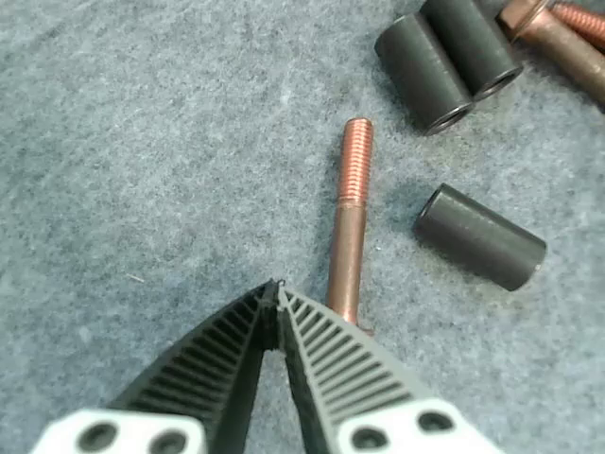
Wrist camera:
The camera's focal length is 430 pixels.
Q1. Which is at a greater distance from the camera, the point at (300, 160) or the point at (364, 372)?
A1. The point at (300, 160).

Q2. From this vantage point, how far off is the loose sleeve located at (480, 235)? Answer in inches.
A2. Approx. 5 inches.

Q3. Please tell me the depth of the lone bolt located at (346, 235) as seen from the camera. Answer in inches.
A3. Approx. 5 inches.

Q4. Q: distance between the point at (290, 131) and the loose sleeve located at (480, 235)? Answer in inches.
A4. Approx. 3 inches.

